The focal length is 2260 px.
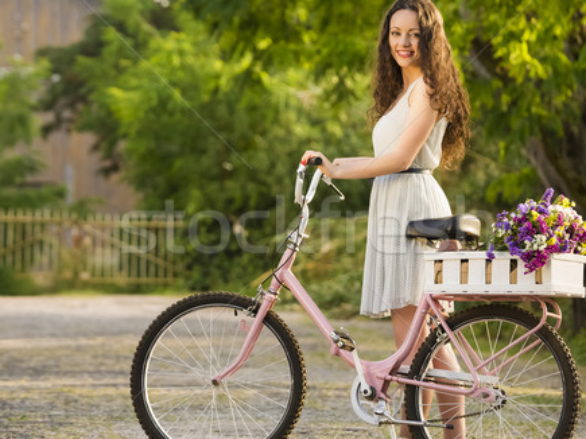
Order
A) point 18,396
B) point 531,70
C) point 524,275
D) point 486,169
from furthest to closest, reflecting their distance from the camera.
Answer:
1. point 486,169
2. point 531,70
3. point 18,396
4. point 524,275

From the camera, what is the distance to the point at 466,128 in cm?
890

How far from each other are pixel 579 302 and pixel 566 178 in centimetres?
262

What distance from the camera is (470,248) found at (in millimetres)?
8496

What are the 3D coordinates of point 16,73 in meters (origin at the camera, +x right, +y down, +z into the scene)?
(-5.45, -2.88, 44.73)

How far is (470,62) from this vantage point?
18.4 m

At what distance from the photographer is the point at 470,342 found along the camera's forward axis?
27.8 feet

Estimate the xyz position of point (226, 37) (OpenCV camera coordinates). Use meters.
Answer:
(-0.67, -1.85, 22.99)

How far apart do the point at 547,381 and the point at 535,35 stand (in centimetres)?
265

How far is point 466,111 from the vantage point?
874 centimetres

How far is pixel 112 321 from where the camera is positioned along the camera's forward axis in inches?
1023

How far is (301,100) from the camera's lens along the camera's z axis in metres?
38.6

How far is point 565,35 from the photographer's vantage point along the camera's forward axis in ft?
53.6

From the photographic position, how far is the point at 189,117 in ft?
129

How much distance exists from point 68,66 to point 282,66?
27621mm

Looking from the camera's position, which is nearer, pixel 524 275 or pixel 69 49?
pixel 524 275

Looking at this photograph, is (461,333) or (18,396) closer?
(461,333)

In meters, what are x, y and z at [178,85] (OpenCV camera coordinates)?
(-2.00, -2.35, 39.65)

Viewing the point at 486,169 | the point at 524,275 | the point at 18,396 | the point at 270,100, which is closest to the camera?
the point at 524,275

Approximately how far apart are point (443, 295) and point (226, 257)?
31.3 m

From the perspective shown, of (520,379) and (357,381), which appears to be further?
(520,379)

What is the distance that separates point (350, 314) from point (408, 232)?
1958cm

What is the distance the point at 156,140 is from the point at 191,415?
28.3 m
